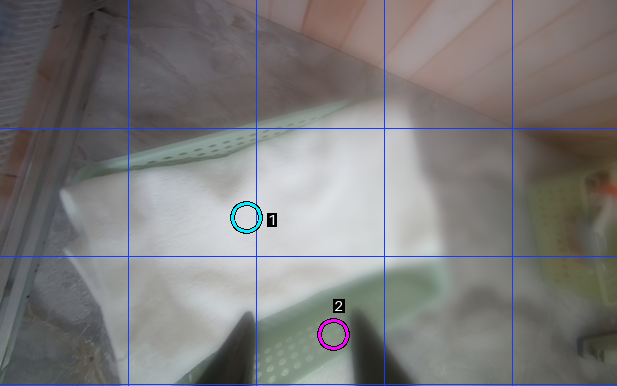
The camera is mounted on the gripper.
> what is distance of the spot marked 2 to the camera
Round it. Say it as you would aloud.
Eleven inches.
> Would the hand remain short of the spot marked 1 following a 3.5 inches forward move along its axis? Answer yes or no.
Yes.
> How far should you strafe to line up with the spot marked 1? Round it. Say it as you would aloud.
Two inches left.
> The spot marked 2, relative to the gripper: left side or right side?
Right.
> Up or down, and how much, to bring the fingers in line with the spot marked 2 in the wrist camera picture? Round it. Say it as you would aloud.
Seven inches down.
